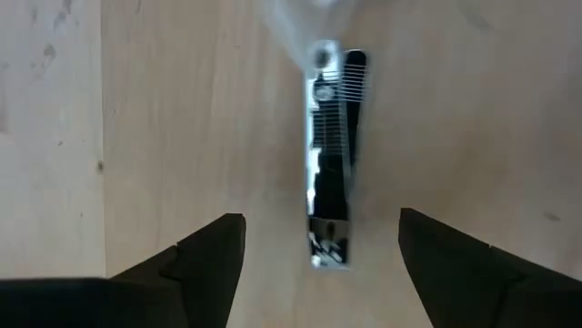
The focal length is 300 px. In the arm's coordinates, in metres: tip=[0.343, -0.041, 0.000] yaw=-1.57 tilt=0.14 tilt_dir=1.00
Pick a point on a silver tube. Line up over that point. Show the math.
Silver tube: at (329, 164)
Going straight down, the gripper lands at: (321, 206)
Offset right in the image ~ 0.003 m
Offset up in the image ~ 0.018 m
Image right, in the arm's axes = (cos(yaw), sin(yaw)) = (cos(-1.57), sin(-1.57)) = (0.001, -1.000)
Image up, in the arm's axes = (-sin(yaw), cos(yaw)) = (1.000, 0.001)
Move = offset right * image right + offset up * image up = 0.003 * (0.001, -1.000) + 0.018 * (1.000, 0.001) = (0.018, -0.003) m
Goal = tip + move = (0.343, -0.041) + (0.018, -0.003) = (0.361, -0.044) m
Length of the move = sqrt(0.018**2 + (-0.003)**2) = 0.018 m
Lined up already (within 0.02 m)? 0.018 < 0.02, so yes
